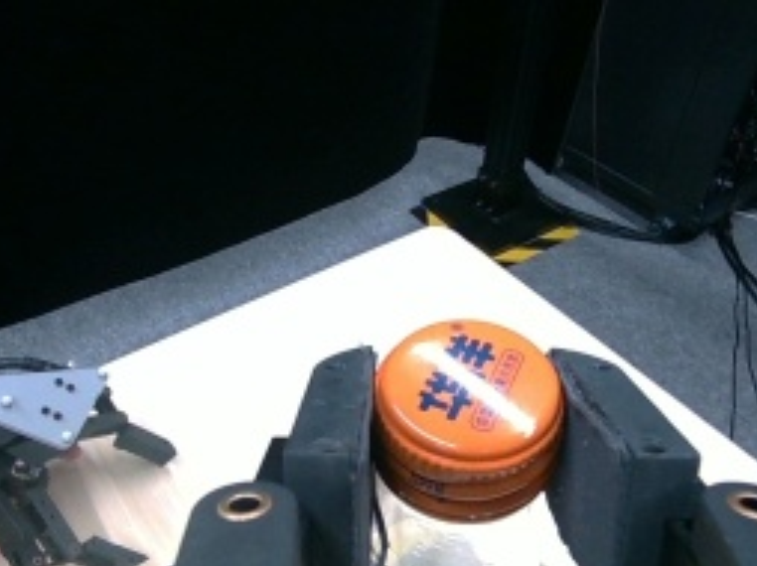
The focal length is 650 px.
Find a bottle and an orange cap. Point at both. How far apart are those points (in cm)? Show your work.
Bottle: pixel (463, 552), depth ≈ 9.3 cm
Orange cap: pixel (469, 394), depth ≈ 8.8 cm
Offset across the image ≈ 2.3 cm
Depth offset = 9.3 - 8.8 = 0.5 cm
Distance = sqrt(offset across the image^2 + depth offset^2) = sqrt(2.3^2 + 0.5^2) = 2.4 cm
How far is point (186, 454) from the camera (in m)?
0.491
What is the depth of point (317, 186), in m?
1.438
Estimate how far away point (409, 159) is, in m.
1.667
